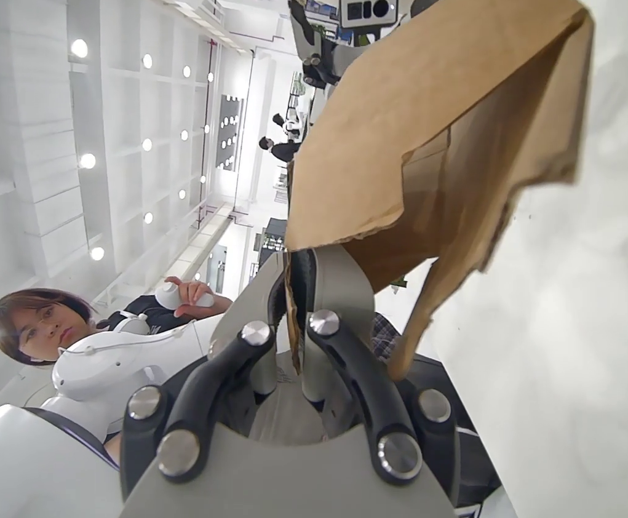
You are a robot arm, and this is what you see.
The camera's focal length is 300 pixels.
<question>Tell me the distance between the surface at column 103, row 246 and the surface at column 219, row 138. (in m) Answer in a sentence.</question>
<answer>The straight-line distance between the surface at column 103, row 246 and the surface at column 219, row 138 is 3.334 m.</answer>
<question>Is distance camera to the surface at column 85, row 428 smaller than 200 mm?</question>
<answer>No</answer>
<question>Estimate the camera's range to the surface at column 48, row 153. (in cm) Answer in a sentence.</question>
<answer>Seen from the camera, the surface at column 48, row 153 lies at a depth of 340.4 cm.</answer>
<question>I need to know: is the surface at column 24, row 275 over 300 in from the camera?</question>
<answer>No</answer>
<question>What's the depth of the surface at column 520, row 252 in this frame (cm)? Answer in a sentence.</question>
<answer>The depth of the surface at column 520, row 252 is 34.8 cm.</answer>
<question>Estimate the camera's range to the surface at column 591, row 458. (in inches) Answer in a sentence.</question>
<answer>Looking through the camera, the surface at column 591, row 458 is about 9.1 in away.</answer>
